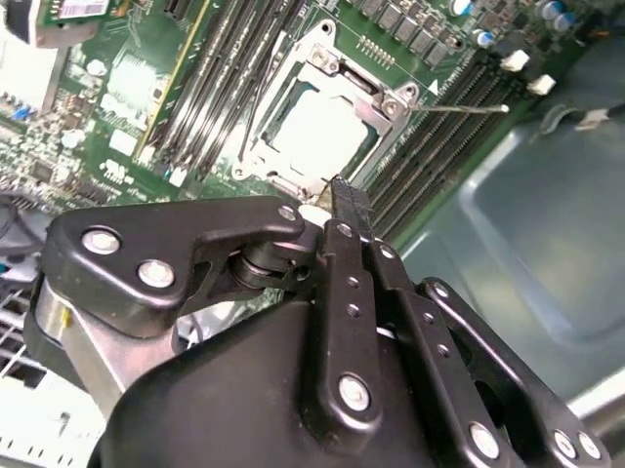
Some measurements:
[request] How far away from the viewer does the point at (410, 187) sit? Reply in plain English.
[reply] Close to 9.5 inches.
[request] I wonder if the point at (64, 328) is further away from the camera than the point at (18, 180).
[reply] No
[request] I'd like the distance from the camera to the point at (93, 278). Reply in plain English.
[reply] It's 2.6 inches away.
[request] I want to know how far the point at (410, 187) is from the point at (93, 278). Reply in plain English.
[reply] Roughly 8.0 inches.
